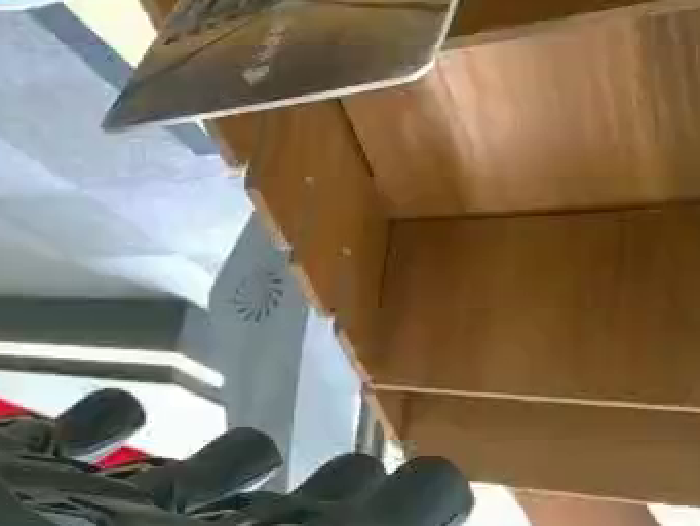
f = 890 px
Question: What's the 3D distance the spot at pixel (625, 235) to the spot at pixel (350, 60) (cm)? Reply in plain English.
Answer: It comes to 14.1 cm.

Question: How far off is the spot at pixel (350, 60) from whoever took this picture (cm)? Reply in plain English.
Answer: Somewhere near 11.7 cm.

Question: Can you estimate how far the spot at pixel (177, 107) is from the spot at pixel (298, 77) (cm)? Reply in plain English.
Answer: It's about 1.9 cm.

